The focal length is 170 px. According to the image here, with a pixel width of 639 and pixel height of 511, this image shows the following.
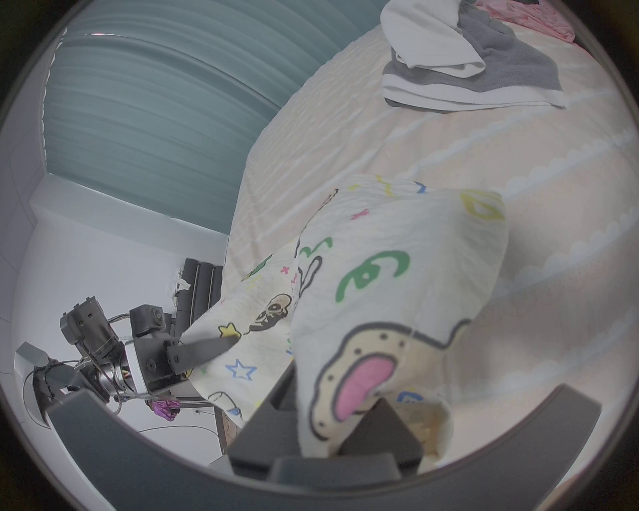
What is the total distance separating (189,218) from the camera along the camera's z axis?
5.811 ft

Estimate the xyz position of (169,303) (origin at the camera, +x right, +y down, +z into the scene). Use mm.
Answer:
(-1663, 529, 1510)

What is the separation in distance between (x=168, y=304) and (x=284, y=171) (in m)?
2.04

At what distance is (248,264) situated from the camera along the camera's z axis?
46.1 centimetres

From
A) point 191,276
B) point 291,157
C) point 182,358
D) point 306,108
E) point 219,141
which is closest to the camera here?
point 182,358

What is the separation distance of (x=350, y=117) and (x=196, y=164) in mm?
1600

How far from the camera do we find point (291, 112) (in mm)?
636

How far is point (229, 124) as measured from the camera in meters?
1.02

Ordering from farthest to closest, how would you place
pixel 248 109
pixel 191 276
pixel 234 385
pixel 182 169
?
1. pixel 191 276
2. pixel 182 169
3. pixel 248 109
4. pixel 234 385

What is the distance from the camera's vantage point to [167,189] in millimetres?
1348

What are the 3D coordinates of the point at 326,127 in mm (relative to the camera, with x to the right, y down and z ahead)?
(18, -317, 364)

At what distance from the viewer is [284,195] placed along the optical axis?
0.41 metres

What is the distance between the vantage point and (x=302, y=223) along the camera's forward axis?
320 mm

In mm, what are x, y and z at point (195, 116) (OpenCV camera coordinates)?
(-926, -1044, 882)

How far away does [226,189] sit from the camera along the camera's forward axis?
1.57m

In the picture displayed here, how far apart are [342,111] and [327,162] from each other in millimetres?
166

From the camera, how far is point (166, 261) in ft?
5.06

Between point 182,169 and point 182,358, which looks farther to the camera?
point 182,169

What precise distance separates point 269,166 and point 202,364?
25.10 inches

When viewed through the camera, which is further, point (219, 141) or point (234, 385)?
point (219, 141)

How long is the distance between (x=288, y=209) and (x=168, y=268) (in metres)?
2.04

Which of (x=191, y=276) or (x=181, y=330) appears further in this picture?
(x=191, y=276)

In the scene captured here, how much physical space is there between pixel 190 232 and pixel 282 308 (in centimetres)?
221.7
